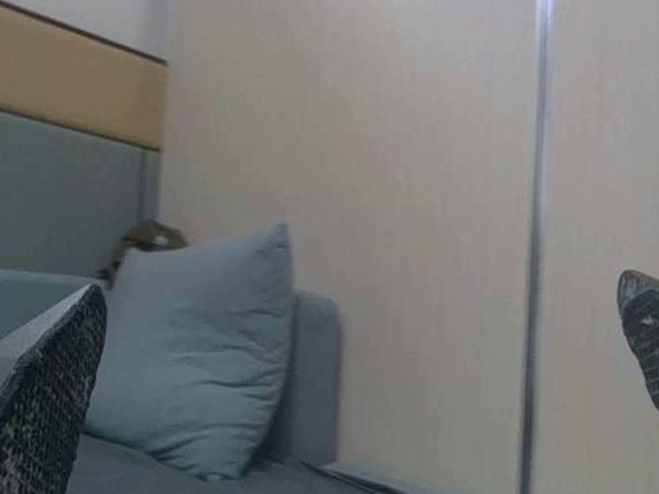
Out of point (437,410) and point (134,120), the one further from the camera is point (134,120).
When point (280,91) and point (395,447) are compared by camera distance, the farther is point (280,91).
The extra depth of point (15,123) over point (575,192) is 2.7 ft.
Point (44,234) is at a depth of 6.1 ft.
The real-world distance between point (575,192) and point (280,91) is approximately 2.2 ft.
